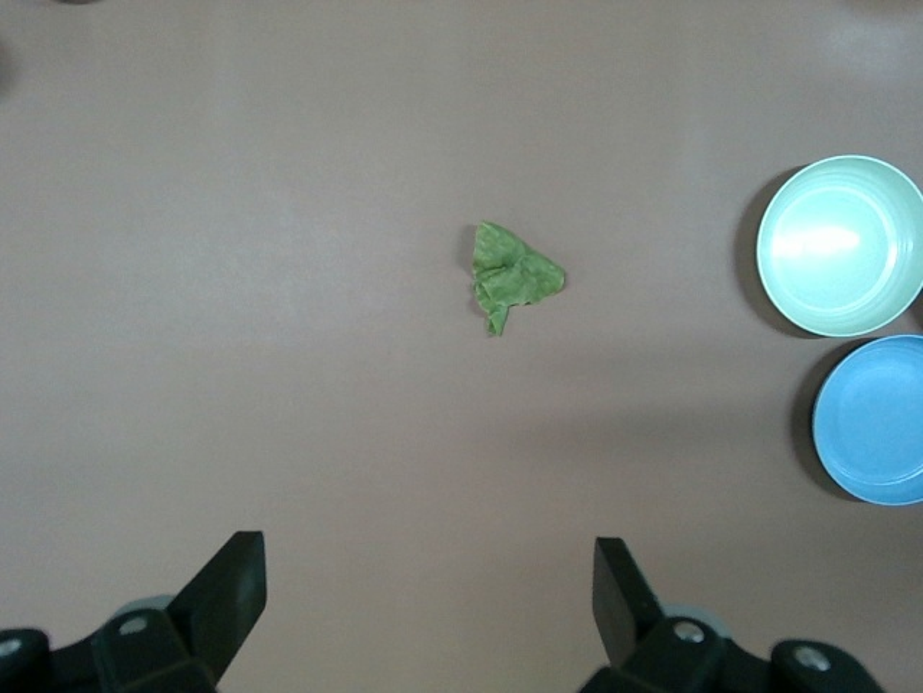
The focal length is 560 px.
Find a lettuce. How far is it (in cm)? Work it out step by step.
Location: (514, 275)
Endpoints: (474, 231), (528, 304)
Span in pixels = sqrt((528 - 474)^2 + (304 - 231)^2) = 91 px
True span: about 10.1 cm
Distance = focal length * true span / span in pixels = 560 * 10.1 / 91 = 62.2 cm
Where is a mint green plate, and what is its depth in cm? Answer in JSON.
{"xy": [842, 244], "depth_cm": 63.1}
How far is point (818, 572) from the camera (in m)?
0.67
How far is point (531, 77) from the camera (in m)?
0.62
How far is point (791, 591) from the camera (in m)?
0.67
